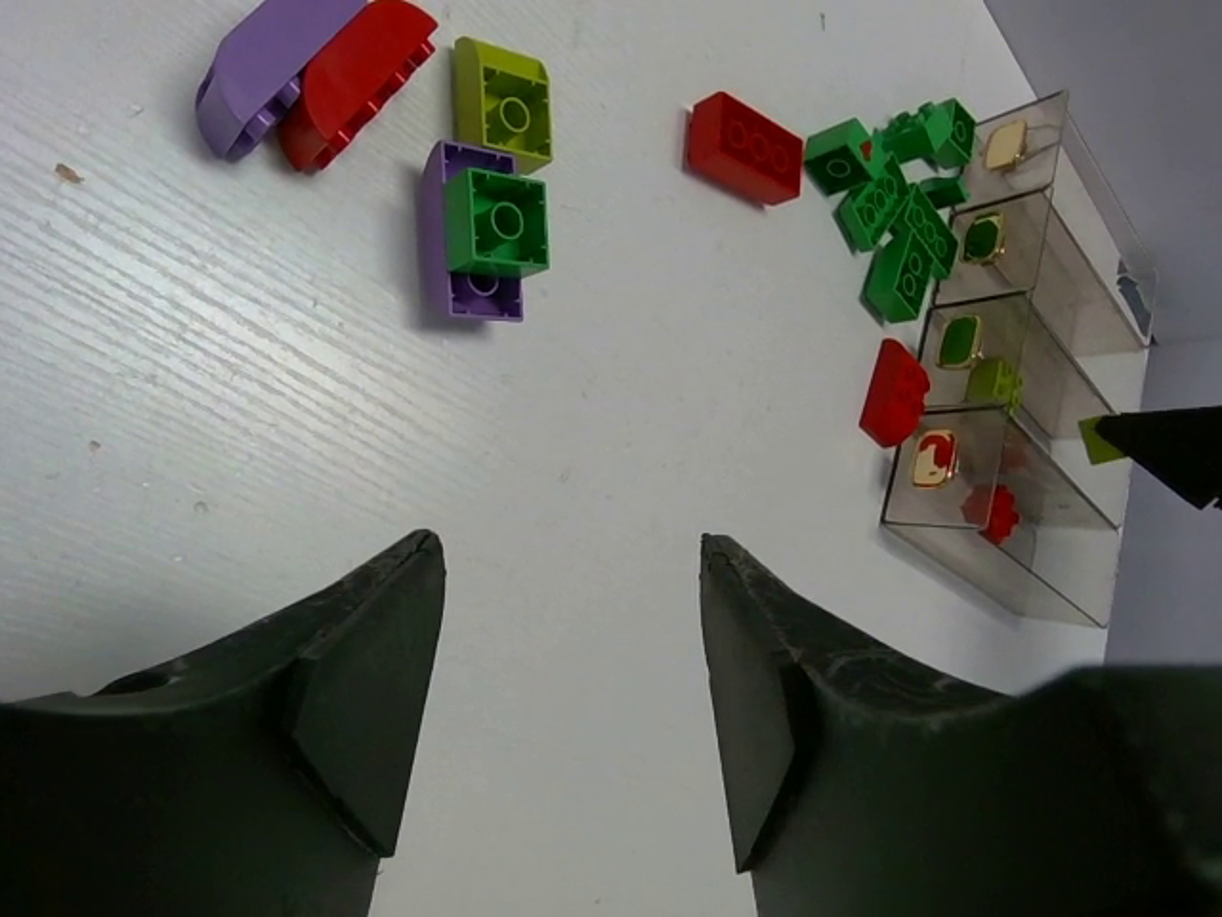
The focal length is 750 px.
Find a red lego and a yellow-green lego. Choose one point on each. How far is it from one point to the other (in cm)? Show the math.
Red lego: at (739, 151), depth: about 36.4 cm
Yellow-green lego: at (503, 86), depth: about 28.8 cm
Offset in the image plane: about 10.6 cm
Depth offset = 36.4 - 28.8 = 7.6 cm
Total distance = sqrt(offset in the image plane^2 + depth offset^2) = sqrt(10.6^2 + 7.6^2) = 13.0 cm
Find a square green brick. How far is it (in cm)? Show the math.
Position in the image: (493, 211)
Edge pixels: (497, 172), (497, 276)
Span in the image = 276 - 172 = 104 px
Physical span: about 3.5 cm
Distance from the camera = focal length * physical span / span in the image = 750 * 3.5 / 104 = 25.2 cm
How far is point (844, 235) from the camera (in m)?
0.454
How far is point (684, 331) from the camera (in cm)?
37.0
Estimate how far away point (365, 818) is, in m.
0.101
